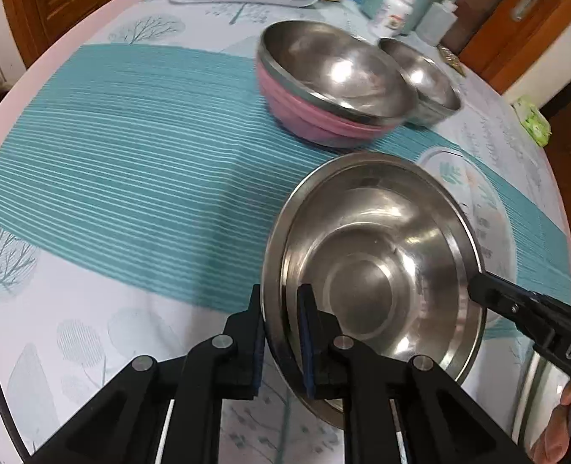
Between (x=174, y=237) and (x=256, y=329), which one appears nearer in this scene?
(x=256, y=329)

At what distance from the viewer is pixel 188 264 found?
0.146 metres

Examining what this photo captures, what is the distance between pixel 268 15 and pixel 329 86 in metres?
0.202

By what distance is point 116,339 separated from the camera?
0.390 feet

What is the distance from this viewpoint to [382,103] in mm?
174

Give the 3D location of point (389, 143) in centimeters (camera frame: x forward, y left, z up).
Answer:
(22.5, -10.0, 8.4)

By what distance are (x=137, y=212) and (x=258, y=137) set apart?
103mm

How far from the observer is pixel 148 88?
7.03 inches

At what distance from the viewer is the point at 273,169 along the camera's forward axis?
181 mm

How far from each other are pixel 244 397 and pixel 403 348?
0.403 feet

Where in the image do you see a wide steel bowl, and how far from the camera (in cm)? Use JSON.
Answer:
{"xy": [377, 279], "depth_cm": 16.3}

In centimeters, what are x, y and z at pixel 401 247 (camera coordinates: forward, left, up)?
(16.6, -7.9, -1.1)

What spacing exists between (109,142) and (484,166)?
0.427 m

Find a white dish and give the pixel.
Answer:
(533,397)

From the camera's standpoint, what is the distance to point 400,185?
0.150 m

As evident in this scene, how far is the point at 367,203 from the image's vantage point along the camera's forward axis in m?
0.154

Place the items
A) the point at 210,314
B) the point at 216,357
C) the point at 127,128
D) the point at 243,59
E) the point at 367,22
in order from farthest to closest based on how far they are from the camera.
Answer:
the point at 367,22 > the point at 243,59 > the point at 127,128 > the point at 210,314 > the point at 216,357

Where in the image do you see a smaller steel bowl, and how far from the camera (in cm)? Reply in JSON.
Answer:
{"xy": [423, 80], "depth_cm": 23.1}

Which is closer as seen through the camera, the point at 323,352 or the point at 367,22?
the point at 323,352

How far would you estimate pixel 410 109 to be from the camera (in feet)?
0.494
